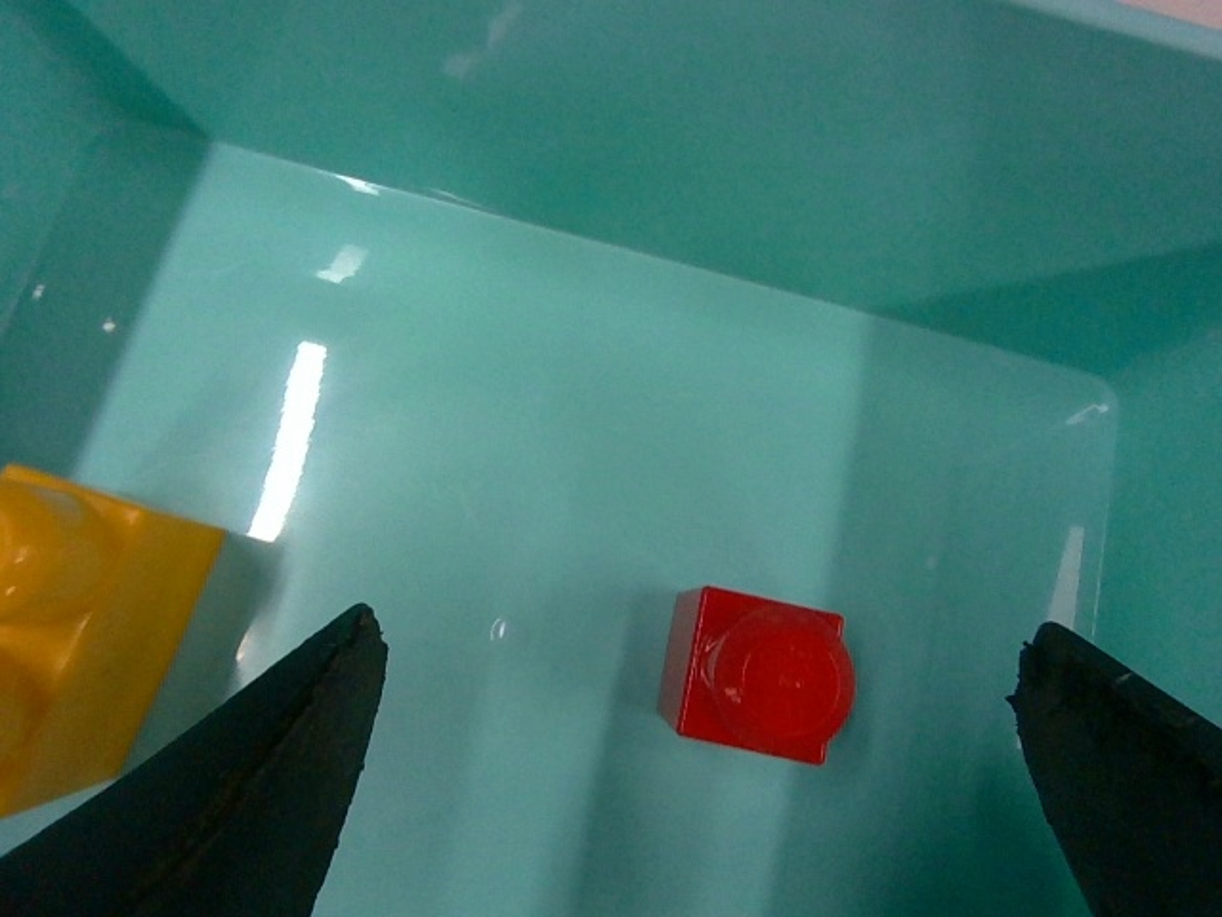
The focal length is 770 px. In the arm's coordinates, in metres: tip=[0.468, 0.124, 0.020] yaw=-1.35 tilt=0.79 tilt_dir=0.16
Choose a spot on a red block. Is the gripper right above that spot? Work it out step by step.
Red block: at (758, 673)
Going straight down, the gripper lands at: (638, 664)
Error right in the picture: about 0.017 m
Error up in the picture: about -0.003 m
Picture right, in the arm's axes = (cos(yaw), sin(yaw)) = (cos(-1.35), sin(-1.35)) = (0.219, -0.976)
Picture up, in the arm's axes = (-sin(yaw), cos(yaw)) = (0.976, 0.219)
Move = error right * picture right + error up * picture up = 0.017 * (0.219, -0.976) + (-0.003) * (0.976, 0.219) = (0.001, -0.017) m
New position = tip + move = (0.468, 0.124) + (0.001, -0.017) = (0.469, 0.107) m
Distance to move = sqrt(0.001^2 + (-0.017)^2) = 0.017 m
Lined up (within 0.02 m)? 0.017 < 0.02, so yes
